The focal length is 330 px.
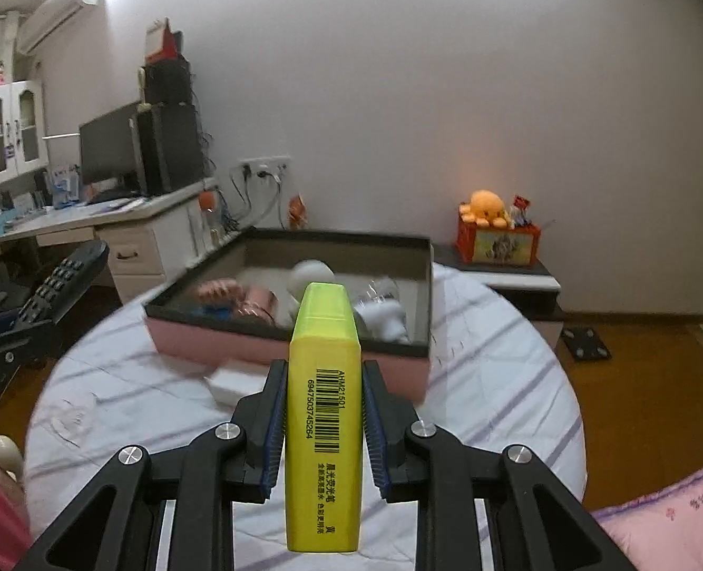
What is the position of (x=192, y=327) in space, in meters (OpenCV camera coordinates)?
(-0.142, 0.038, 0.266)

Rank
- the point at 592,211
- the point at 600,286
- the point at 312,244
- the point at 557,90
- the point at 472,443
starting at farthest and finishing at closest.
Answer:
the point at 600,286 > the point at 592,211 > the point at 557,90 > the point at 312,244 > the point at 472,443

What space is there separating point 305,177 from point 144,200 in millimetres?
673

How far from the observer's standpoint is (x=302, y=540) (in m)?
0.07

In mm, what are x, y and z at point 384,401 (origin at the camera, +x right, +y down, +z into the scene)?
(10, 33, 87)

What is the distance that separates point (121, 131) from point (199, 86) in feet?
1.43

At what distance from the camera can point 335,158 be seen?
1.28 meters

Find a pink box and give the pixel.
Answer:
[276,354]

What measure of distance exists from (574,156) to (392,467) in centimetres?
157.5

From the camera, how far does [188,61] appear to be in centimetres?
109.7

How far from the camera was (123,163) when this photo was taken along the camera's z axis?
118.4 cm

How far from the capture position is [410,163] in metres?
1.25

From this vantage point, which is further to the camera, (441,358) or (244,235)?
(244,235)

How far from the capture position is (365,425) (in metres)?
0.09

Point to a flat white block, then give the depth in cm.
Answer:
(234, 383), 24.0 cm

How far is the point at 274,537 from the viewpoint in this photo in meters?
0.14

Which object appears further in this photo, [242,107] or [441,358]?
[242,107]

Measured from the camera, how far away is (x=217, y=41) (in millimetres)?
1050

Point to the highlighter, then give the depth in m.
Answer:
[323,423], 0.090 m

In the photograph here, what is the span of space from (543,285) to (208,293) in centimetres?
111.3

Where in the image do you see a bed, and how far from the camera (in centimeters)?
(487,402), 23.7 centimeters
